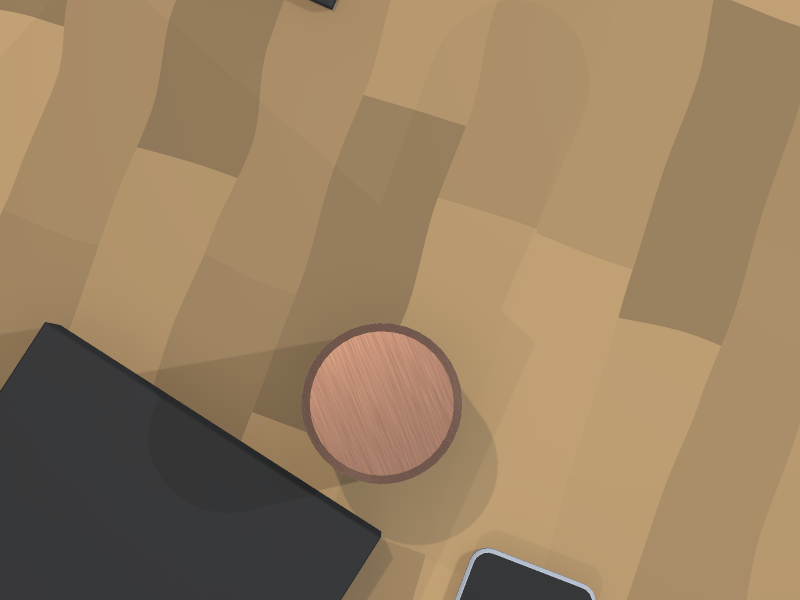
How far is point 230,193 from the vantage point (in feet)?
2.906

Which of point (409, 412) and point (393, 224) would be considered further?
point (393, 224)

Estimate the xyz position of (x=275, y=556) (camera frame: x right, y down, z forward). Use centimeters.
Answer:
(-6.2, 12.7, 83.5)

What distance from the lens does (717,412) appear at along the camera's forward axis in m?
0.879

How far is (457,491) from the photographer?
0.877 m

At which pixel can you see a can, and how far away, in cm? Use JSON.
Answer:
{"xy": [381, 403], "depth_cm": 77.0}

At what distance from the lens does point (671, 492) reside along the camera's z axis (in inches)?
34.52

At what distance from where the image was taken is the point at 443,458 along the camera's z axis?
878 millimetres

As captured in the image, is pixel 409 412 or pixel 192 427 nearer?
pixel 409 412

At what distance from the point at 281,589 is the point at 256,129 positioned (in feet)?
0.789

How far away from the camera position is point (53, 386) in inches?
33.07

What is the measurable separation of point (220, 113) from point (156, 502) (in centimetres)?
20.8

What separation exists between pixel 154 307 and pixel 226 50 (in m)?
0.141

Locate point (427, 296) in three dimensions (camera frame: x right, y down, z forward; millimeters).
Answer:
(14, -2, 883)

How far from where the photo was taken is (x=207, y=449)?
83.8 cm

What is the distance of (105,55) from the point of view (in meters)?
0.890

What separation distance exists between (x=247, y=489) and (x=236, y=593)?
0.169 feet
